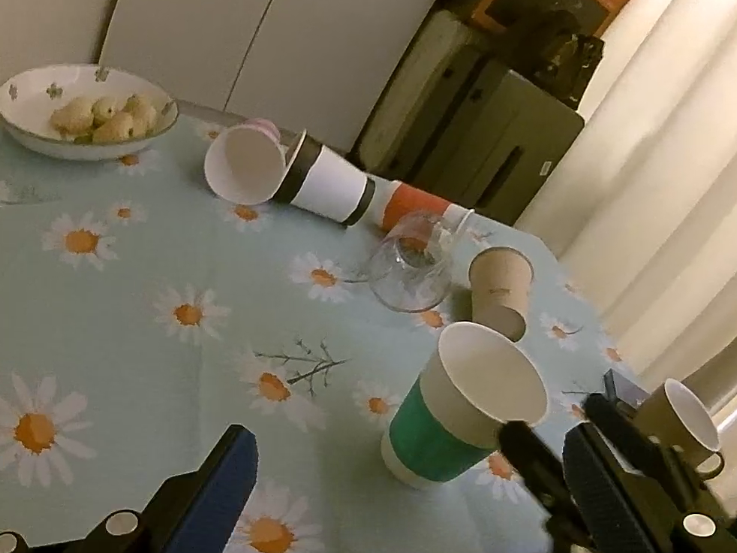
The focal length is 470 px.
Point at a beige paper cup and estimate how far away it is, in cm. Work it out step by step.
Pixel: (500, 273)
Endpoints: (471, 288), (528, 296)
Apparent size = √((528 - 471)² + (296 - 288)²) = 58 px
True size ≈ 5.6 cm
Depth = focal length × true size / apparent size = 470 × 5.6 / 58 = 45.4 cm
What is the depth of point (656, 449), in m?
0.232
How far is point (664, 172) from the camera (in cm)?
105.1
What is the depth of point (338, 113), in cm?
155.4
